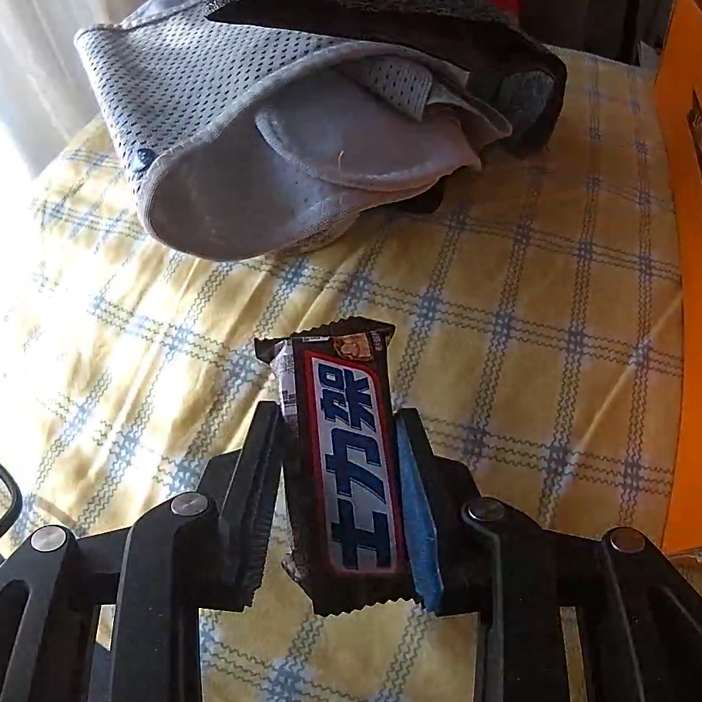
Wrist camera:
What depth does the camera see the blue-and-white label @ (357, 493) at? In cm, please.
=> approximately 9.8 cm
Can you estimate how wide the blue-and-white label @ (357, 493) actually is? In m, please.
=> approximately 0.015 m
